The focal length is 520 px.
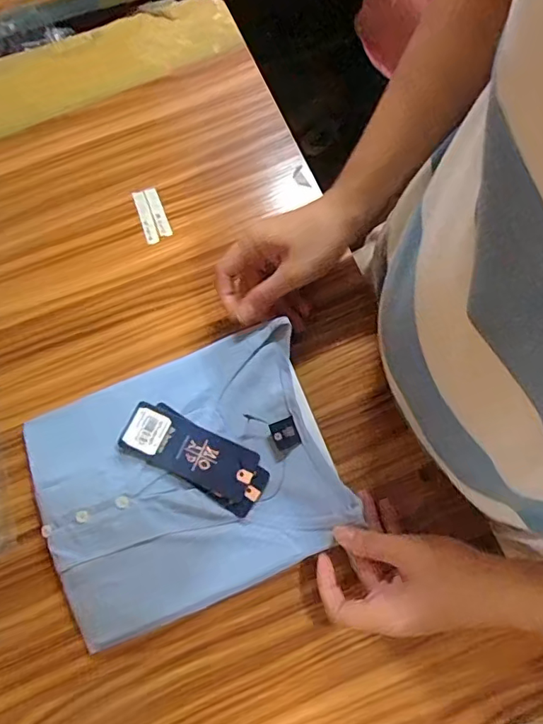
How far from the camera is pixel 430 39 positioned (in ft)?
1.282

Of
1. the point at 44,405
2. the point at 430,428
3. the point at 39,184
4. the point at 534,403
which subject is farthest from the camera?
the point at 39,184

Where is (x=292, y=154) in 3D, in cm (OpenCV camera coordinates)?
(2.3, -22.8, 56.8)

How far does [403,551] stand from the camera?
15.67 inches

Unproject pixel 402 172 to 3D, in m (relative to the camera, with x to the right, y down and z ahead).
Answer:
(0.111, -0.160, 0.435)

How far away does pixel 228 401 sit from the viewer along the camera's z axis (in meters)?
0.461

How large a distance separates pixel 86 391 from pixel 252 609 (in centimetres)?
25.0

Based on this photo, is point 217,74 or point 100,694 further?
point 217,74

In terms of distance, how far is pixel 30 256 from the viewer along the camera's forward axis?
534 millimetres

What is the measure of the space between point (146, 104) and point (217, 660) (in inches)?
22.57

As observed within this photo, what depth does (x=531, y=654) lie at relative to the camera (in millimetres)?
434

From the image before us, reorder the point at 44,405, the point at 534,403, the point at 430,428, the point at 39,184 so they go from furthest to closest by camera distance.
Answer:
1. the point at 39,184
2. the point at 44,405
3. the point at 430,428
4. the point at 534,403

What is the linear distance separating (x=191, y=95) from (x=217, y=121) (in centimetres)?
4.8

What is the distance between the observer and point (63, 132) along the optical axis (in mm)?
570

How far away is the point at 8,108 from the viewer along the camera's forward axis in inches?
22.80

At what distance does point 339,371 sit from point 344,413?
0.041 m

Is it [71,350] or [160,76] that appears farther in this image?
[160,76]

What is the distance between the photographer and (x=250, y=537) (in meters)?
0.431

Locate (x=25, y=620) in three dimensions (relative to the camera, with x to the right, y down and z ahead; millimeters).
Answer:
(-211, 222, 444)

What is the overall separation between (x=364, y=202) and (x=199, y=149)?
0.229 m

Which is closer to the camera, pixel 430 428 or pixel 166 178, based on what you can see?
pixel 430 428

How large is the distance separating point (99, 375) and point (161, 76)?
1.168 ft

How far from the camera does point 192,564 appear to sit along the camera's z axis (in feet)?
1.400
